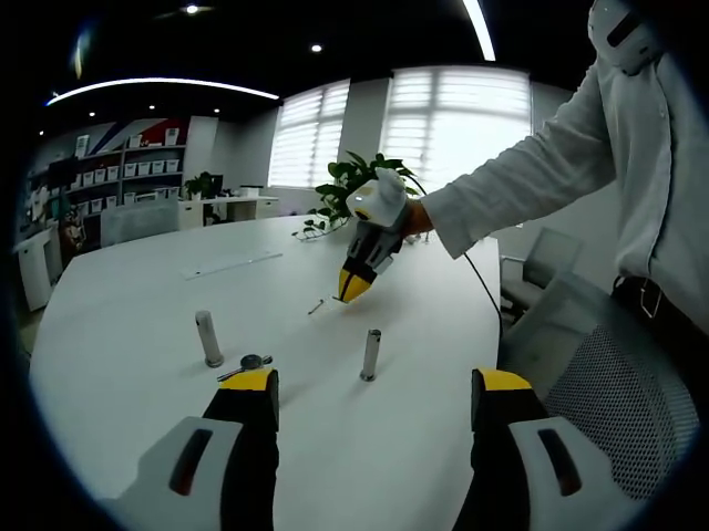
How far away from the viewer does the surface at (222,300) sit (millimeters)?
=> Depth: 346 millimeters.
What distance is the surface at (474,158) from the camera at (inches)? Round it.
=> Maybe 82 inches.
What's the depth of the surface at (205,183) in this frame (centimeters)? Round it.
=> Looks like 247 centimeters.
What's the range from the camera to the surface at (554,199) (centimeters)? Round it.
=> Its depth is about 26 centimeters.
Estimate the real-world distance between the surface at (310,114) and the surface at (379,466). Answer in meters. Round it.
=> My estimate is 4.14 meters.
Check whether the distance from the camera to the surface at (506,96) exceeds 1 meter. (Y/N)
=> Y
